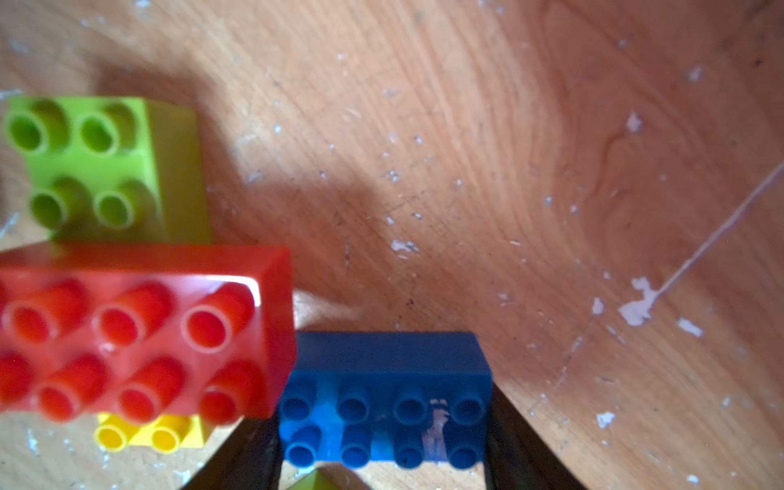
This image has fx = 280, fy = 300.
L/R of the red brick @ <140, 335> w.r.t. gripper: left
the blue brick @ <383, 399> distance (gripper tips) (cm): 1.8
